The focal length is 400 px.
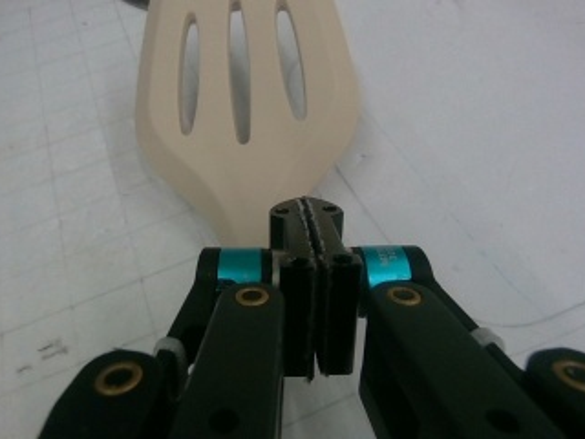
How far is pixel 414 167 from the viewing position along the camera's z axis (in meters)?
0.144

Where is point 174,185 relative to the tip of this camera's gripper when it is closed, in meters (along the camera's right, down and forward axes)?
(-0.038, -0.019, 0.014)

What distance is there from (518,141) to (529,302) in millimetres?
61

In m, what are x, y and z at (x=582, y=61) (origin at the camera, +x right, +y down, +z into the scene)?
(0.116, -0.064, 0.169)

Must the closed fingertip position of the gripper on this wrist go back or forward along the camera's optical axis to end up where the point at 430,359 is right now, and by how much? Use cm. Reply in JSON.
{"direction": "back", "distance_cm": 5.7}

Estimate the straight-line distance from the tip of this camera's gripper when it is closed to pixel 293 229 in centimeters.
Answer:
2.6

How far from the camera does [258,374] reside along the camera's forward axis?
0.052 metres

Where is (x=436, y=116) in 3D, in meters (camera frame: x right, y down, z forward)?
(0.055, -0.040, 0.157)

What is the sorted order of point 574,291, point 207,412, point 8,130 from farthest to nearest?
point 8,130 > point 574,291 > point 207,412

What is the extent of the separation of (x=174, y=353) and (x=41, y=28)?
224 mm

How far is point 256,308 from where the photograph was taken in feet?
0.216

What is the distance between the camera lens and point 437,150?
148mm

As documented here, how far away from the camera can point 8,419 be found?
103 millimetres

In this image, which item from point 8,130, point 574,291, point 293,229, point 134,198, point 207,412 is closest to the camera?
point 207,412

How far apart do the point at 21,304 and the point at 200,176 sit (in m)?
0.072

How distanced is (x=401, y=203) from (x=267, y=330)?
0.089 meters

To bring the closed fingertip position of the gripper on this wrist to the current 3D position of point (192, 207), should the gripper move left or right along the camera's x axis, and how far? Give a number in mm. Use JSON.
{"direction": "left", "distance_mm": 35}

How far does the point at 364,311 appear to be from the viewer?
0.265ft

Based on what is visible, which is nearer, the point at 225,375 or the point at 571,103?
the point at 225,375

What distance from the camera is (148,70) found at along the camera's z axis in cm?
13.2

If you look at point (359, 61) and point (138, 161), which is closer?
point (138, 161)

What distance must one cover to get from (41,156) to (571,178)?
0.648 feet

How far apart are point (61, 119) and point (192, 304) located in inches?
5.41

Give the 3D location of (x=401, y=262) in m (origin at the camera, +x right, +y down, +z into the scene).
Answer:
(0.021, 0.008, 0.079)

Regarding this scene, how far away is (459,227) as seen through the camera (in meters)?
0.132

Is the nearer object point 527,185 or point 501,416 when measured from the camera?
point 501,416

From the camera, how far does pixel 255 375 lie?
5.1cm
